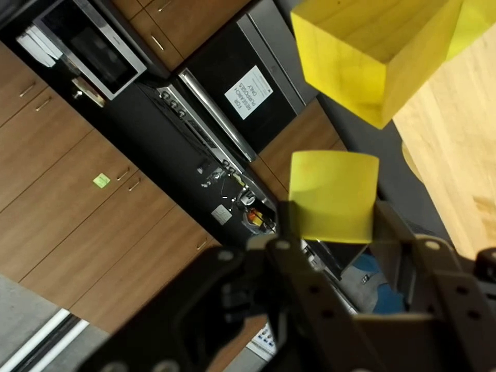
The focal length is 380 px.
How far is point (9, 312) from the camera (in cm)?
259.9
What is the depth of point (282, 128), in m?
2.731
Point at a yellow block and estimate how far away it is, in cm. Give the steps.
Position in the image: (334, 191)
Edge pixels: (328, 242), (336, 151)
Span in pixels = √((336 − 328)² + (242 − 151)²) = 91 px
Actual span ≈ 3.8 cm
Distance from the camera = focal length × actual span ÷ span in pixels = 380 × 3.8 ÷ 91 = 15.9 cm
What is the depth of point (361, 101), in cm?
17.4
